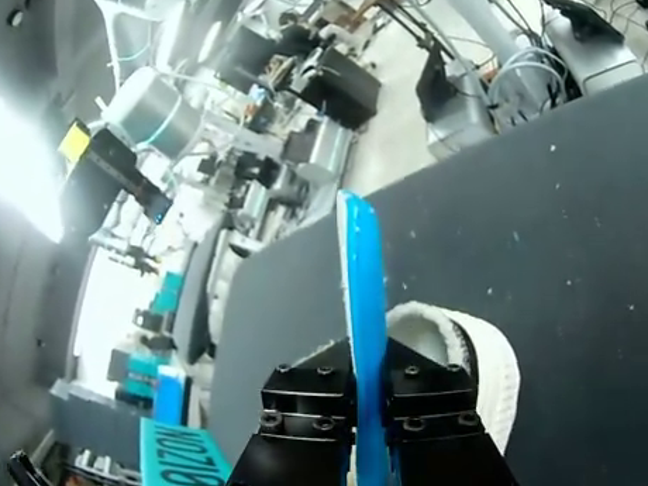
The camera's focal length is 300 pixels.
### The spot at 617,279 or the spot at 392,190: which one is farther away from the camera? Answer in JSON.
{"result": "spot at 392,190"}

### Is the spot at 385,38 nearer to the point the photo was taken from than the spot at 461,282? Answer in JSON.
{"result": false}

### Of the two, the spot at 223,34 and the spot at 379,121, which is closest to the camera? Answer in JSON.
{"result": "spot at 379,121"}

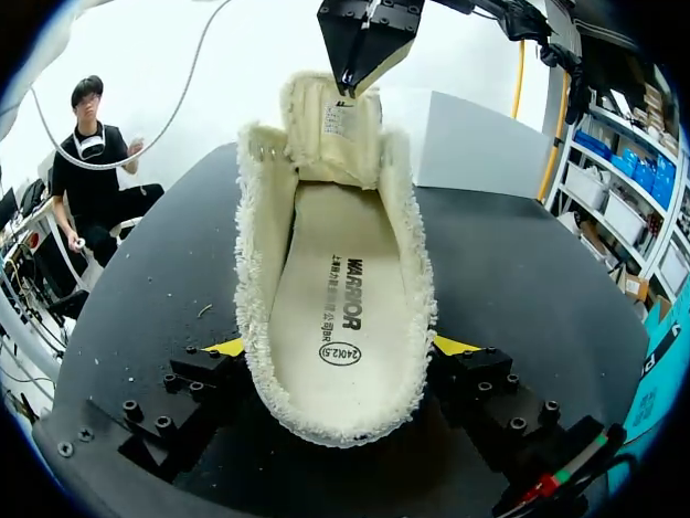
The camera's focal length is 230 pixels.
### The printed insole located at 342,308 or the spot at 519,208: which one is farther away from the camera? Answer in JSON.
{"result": "spot at 519,208"}

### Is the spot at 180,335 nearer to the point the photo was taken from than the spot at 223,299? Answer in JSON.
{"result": true}

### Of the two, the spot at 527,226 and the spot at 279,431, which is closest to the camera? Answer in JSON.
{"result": "spot at 279,431"}

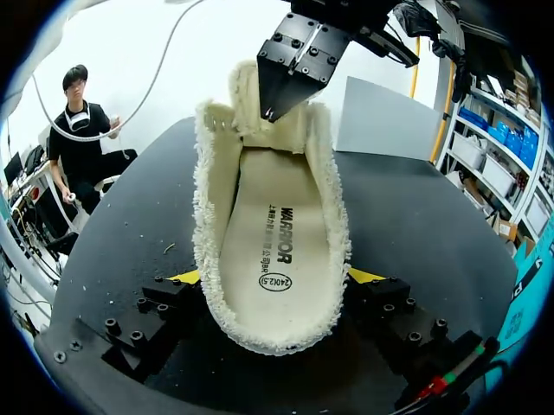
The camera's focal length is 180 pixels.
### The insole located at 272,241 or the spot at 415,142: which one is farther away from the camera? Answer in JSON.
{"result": "spot at 415,142"}

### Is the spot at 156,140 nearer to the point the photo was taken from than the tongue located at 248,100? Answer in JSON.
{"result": false}

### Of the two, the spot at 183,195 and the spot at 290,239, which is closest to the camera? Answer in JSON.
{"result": "spot at 290,239"}

